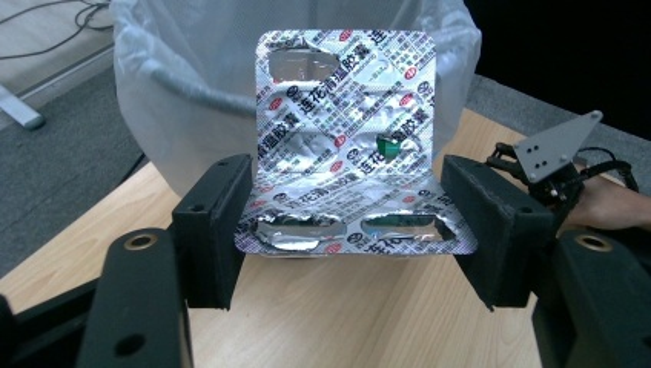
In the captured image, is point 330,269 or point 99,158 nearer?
point 330,269

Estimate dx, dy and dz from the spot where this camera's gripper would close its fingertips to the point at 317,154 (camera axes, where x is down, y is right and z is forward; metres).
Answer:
(-0.014, -0.013, 0.018)

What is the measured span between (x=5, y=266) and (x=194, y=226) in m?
1.30

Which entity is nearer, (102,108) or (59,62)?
(102,108)

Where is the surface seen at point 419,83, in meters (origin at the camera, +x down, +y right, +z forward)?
(-0.038, 0.035, 0.124)

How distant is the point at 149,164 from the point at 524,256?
0.49 meters

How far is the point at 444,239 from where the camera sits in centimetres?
8.8

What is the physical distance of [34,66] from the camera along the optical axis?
143.3 cm

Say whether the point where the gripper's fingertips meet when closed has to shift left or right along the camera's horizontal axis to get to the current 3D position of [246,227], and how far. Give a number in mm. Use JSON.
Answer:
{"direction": "left", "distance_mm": 31}

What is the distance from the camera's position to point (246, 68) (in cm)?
37.3

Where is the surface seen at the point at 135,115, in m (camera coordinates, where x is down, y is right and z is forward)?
(-0.042, -0.116, 0.202)

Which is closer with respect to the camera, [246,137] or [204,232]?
[204,232]

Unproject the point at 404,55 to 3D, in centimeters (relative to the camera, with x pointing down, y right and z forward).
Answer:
(-4.8, 2.9, 12.3)

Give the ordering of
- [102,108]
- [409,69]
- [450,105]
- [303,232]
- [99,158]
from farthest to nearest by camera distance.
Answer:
1. [102,108]
2. [99,158]
3. [450,105]
4. [409,69]
5. [303,232]

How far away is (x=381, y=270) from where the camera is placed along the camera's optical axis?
0.41m

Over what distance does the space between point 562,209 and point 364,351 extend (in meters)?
0.27

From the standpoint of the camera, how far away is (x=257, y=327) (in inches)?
14.16

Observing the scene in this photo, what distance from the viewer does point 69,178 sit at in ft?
3.76

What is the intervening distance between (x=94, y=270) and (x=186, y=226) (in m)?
0.40

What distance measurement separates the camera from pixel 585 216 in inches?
15.26

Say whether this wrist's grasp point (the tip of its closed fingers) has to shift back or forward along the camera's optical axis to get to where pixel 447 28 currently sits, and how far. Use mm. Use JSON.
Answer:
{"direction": "forward", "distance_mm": 109}

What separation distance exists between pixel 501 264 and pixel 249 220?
0.07m

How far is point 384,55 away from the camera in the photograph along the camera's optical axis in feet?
0.40

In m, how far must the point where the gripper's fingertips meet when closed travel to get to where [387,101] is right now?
0.04

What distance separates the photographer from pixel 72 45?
152.9 cm

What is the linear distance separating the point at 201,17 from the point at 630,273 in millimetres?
328

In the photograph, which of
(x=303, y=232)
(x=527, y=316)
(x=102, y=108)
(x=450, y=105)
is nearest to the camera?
(x=303, y=232)
